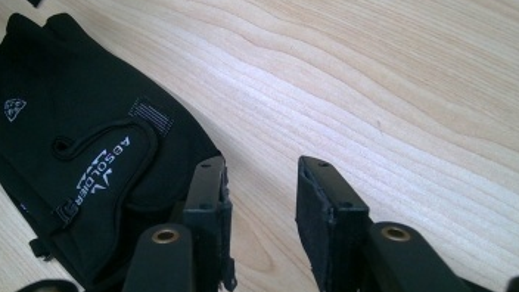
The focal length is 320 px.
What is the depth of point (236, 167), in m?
0.188
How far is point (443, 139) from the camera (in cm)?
18.0
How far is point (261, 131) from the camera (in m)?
0.195
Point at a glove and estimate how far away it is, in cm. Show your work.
Pixel: (92, 146)
Edge pixels: (4, 188), (118, 59)
Span in the image = sqrt((118 - 4)^2 + (188 - 59)^2) = 172 px
Physical span ≈ 9.8 cm
Depth = focal length * physical span / span in the image = 320 * 9.8 / 172 = 18.2 cm
